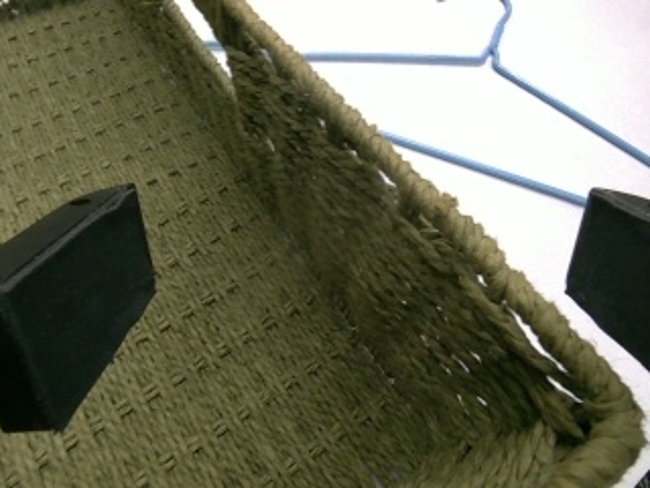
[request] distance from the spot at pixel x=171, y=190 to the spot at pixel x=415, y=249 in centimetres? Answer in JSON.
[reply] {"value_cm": 16.6}
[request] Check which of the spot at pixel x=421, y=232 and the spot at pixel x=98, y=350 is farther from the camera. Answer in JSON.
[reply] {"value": "spot at pixel x=421, y=232"}
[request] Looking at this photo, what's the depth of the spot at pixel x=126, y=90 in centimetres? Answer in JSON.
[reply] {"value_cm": 26.9}
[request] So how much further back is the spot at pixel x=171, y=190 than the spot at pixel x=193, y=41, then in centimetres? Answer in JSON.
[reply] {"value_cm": 3.9}
